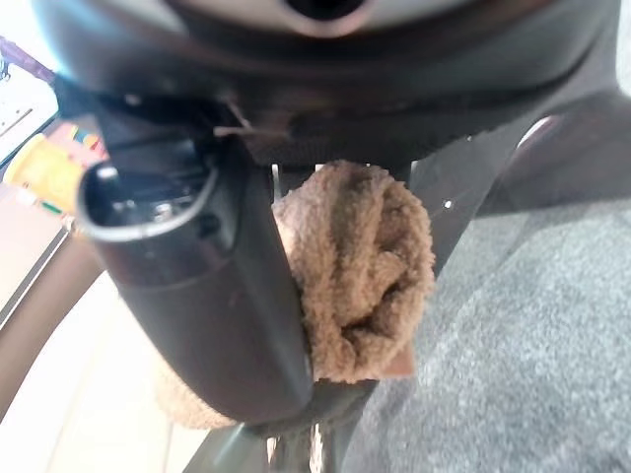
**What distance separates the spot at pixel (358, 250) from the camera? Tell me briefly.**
The spot at pixel (358, 250) sits about 7cm away.

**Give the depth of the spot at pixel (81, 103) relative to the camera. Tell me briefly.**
5cm or so.

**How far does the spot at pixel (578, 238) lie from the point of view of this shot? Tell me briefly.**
About 40cm.

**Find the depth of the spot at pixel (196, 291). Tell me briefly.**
Close to 5cm.

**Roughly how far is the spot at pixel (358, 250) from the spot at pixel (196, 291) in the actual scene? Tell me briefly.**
4cm or so.

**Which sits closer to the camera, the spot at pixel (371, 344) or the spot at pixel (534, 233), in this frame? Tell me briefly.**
The closer one is the spot at pixel (371, 344).

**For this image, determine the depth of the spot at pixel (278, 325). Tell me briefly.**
It's 6cm away.

